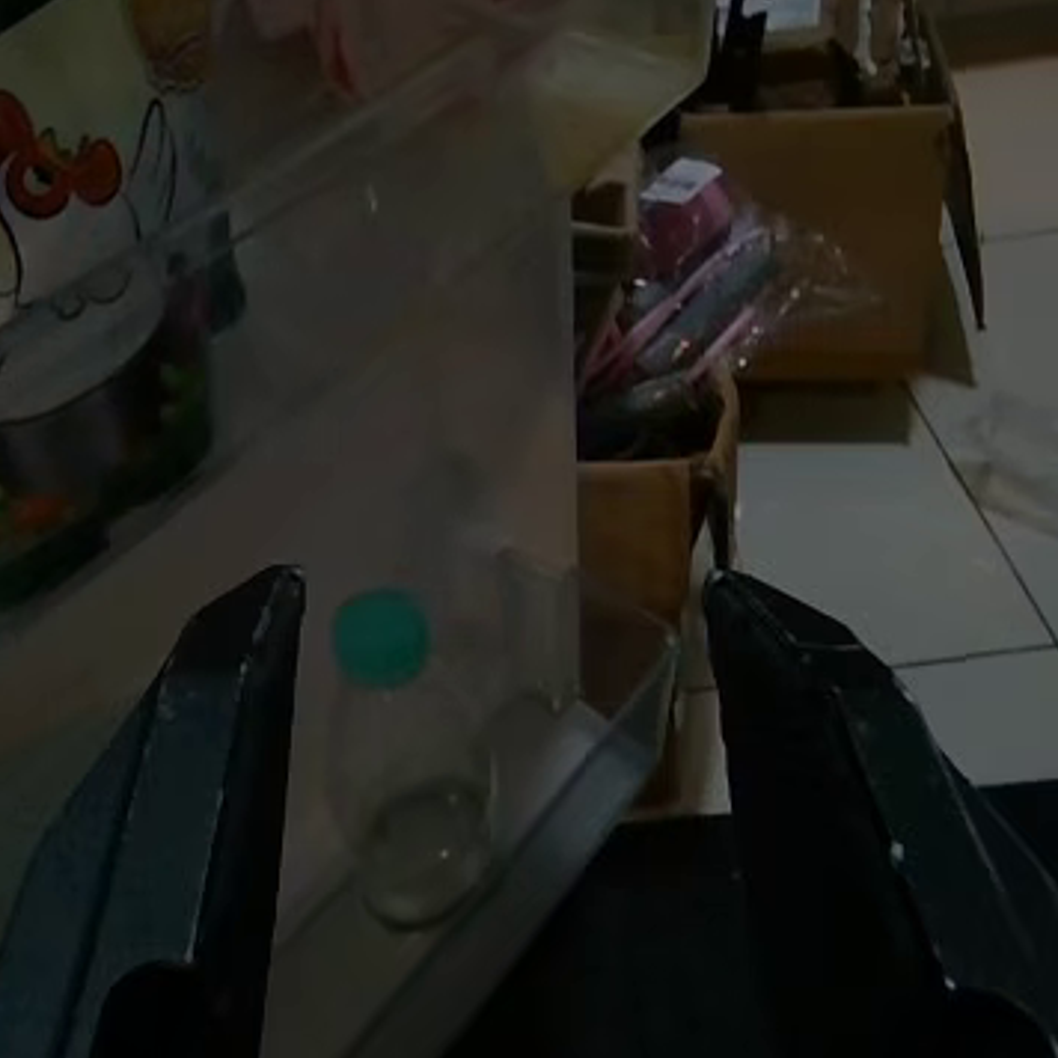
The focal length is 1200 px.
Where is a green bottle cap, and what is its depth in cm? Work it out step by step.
Pixel: (378, 628)
Opposite edges: (381, 589), (381, 685)
Span in pixels = 685 − 589 = 96 px
Real span ≈ 3.1 cm
Depth = focal length × real span ÷ span in pixels = 1200 × 3.1 ÷ 96 = 38.8 cm
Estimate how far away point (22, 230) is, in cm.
19.6
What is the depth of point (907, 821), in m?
0.075
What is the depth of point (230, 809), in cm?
7.8
